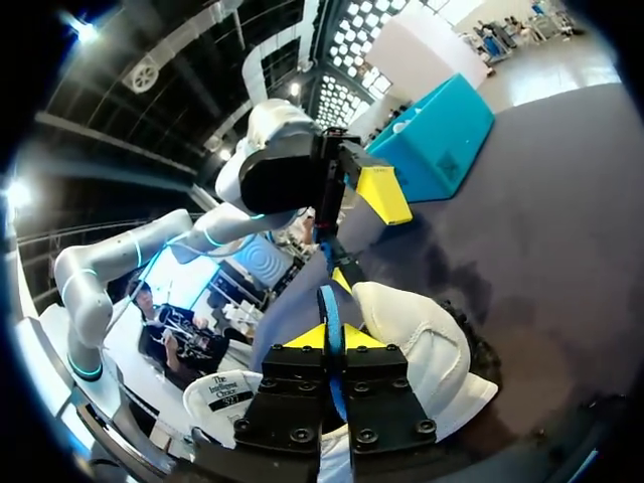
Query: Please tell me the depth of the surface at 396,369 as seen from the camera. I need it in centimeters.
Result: About 6.8 cm from the camera.
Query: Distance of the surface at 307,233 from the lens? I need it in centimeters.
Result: 182.6 cm from the camera.
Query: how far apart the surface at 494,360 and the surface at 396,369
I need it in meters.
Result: Best guess: 0.115 m.
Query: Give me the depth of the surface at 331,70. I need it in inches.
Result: 186.9 in or so.
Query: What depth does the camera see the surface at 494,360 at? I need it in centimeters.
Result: The depth is 11.1 cm.
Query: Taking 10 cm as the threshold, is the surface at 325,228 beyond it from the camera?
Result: yes
